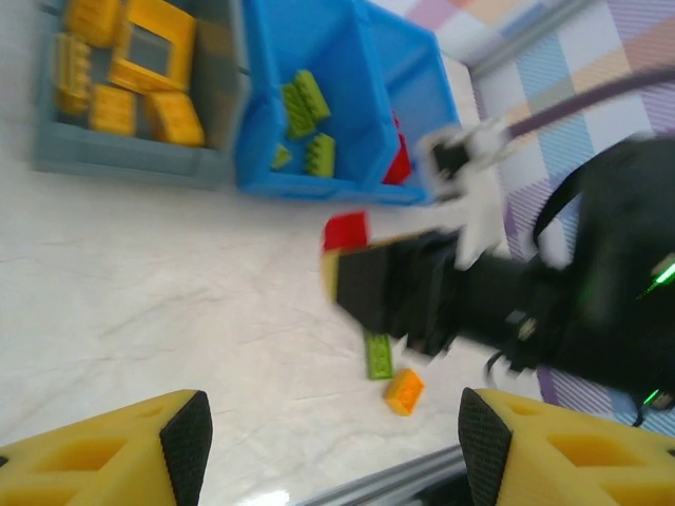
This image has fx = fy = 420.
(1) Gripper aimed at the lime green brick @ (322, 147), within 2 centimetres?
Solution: no
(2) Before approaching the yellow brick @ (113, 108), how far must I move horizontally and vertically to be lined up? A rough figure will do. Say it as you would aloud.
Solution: left by twenty centimetres; up by three centimetres
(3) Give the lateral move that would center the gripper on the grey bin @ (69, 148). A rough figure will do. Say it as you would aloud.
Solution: left by twenty centimetres
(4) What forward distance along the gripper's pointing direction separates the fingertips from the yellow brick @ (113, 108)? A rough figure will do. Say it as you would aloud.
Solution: thirty-three centimetres
